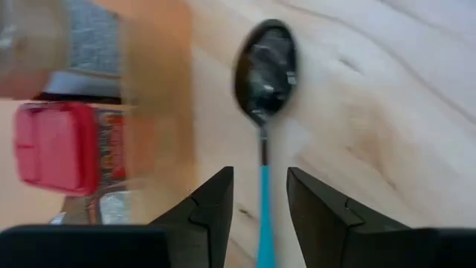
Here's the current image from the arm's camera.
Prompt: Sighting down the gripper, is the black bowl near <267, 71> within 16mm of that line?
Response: No

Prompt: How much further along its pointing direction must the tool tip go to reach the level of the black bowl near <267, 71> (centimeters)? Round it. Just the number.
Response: 6

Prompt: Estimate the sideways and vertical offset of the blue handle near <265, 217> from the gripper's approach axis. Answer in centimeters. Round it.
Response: right by 1 / down by 5

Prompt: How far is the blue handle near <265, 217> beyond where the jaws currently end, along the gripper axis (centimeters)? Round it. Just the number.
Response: 4

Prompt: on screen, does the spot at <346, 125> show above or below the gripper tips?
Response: Above

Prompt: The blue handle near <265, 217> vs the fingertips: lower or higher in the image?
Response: Lower

